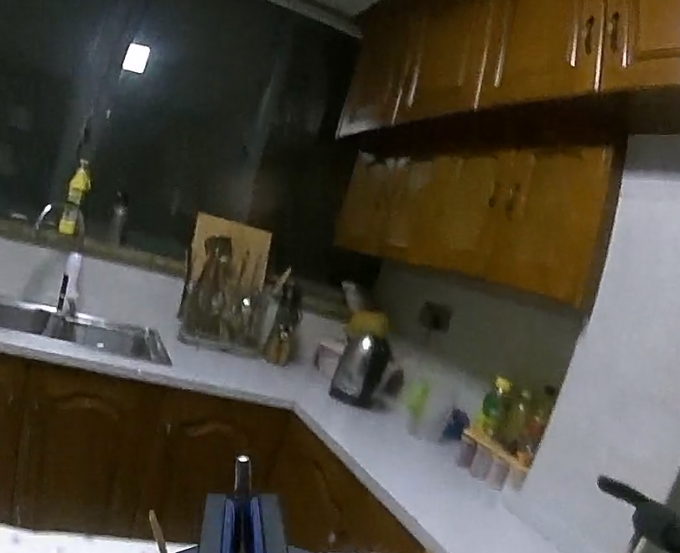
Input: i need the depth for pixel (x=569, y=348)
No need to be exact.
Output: 133 centimeters
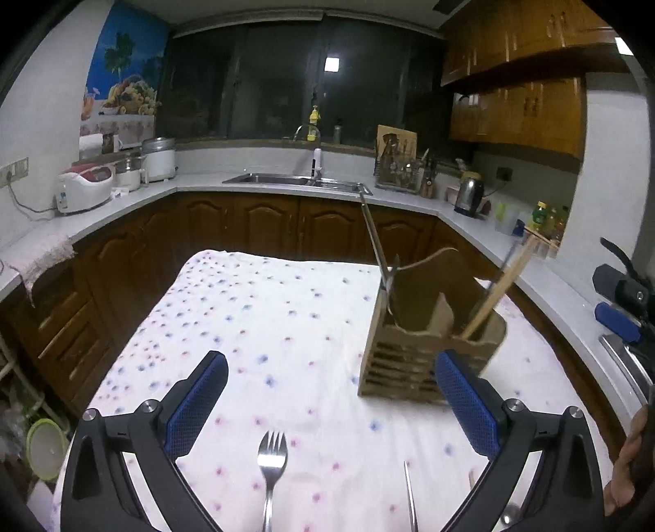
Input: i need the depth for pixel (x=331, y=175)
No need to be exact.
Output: 165 centimeters
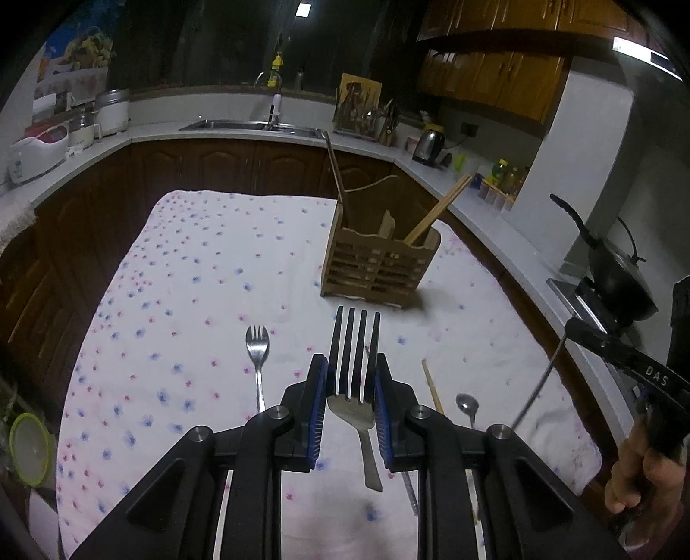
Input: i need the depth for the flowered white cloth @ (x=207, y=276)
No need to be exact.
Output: 37 centimeters
